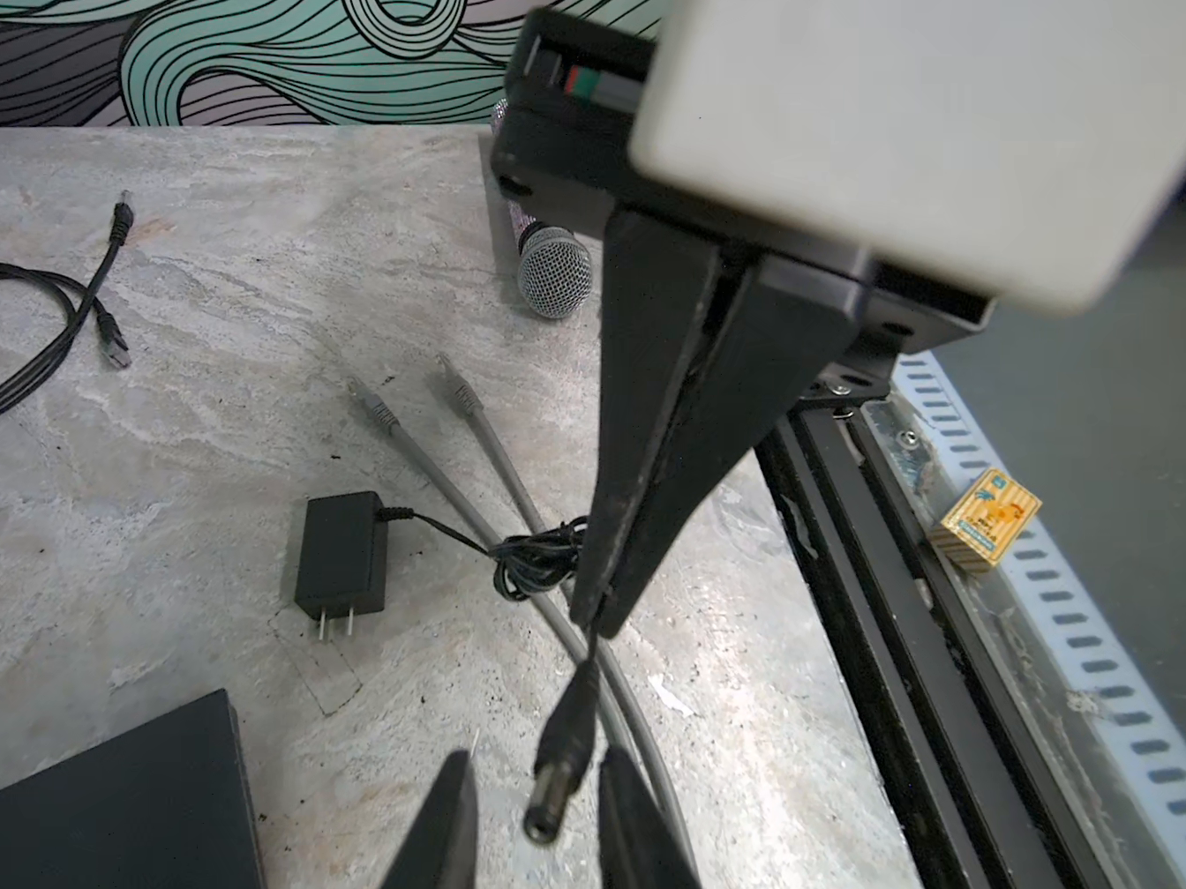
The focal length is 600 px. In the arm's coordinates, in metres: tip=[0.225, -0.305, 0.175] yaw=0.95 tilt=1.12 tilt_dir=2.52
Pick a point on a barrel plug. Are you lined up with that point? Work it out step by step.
Barrel plug: at (559, 765)
Spot straight below the gripper: (530, 775)
Gap right in the image ≈ 0.004 m
Gap up in the image ≈ -0.001 m
Image right, in the arm's axes = (cos(yaw), sin(yaw)) = (cos(0.95), sin(0.95)) = (0.582, 0.813)
Image up, in the arm's axes = (-sin(yaw), cos(yaw)) = (-0.813, 0.582)
Move = gap right × image right + gap up × image up = 0.004 × (0.582, 0.813) + (-0.001) × (-0.813, 0.582) = (0.003, 0.003) m
Goal = tip + move = (0.225, -0.305) + (0.003, 0.003) = (0.228, -0.302) m
Length of the move = √(0.003² + 0.003²) = 0.004 m
Lined up (within 0.02 m)? 0.004 < 0.02, so yes
